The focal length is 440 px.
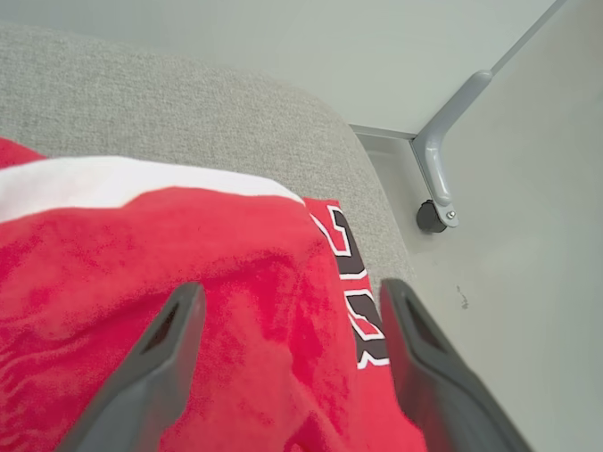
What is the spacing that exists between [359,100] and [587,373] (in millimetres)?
865

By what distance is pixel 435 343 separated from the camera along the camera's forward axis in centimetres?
8.7

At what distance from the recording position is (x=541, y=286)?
1.16m

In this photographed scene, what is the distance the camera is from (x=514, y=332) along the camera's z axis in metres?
1.02

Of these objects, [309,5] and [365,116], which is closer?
[309,5]

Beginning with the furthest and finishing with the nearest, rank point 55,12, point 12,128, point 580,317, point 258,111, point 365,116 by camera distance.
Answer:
point 580,317, point 365,116, point 55,12, point 258,111, point 12,128

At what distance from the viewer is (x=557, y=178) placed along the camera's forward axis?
1471mm

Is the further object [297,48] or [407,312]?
[297,48]

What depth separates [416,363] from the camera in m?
0.08

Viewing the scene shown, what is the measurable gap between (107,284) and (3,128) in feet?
0.39

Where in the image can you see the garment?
[61,313]

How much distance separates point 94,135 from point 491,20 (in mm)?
669

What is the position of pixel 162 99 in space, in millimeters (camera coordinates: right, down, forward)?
(-83, -76, 264)

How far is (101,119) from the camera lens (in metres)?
0.23

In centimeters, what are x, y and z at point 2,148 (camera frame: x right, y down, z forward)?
(-11.2, -2.9, 16.0)

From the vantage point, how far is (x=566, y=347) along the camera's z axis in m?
1.08

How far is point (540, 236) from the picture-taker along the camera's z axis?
126.0 cm

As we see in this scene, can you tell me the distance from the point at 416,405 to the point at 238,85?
27.1 centimetres
